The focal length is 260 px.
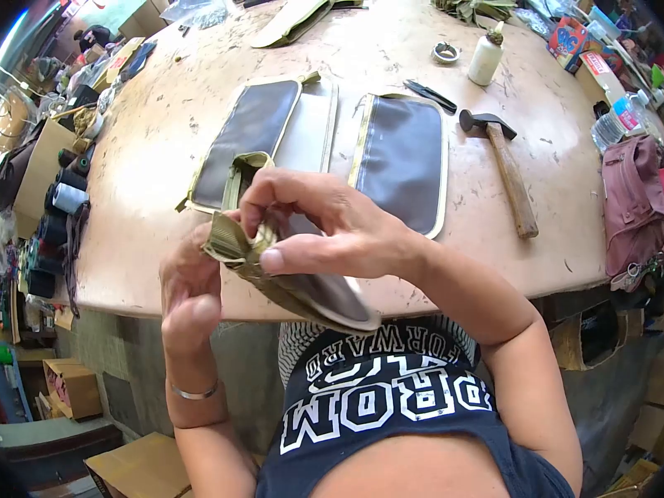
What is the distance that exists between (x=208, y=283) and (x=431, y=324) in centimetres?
31.5

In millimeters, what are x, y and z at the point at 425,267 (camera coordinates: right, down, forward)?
(64, 13, 167)

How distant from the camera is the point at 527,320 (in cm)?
19.2

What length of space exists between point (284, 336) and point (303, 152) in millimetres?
332

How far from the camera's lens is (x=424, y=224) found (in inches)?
11.65

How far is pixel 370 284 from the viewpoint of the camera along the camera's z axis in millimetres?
301

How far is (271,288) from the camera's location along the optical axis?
0.137m

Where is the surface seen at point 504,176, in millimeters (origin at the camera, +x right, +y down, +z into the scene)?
(238, -101, 284)

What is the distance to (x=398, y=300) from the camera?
29.1 centimetres

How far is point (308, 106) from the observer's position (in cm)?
33.1

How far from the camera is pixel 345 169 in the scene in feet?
1.089

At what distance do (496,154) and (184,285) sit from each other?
1.304ft

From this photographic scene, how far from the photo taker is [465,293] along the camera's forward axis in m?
0.184

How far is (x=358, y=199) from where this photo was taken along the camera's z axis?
142mm

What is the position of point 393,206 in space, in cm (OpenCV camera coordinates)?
(7.4, -5.1, 29.9)
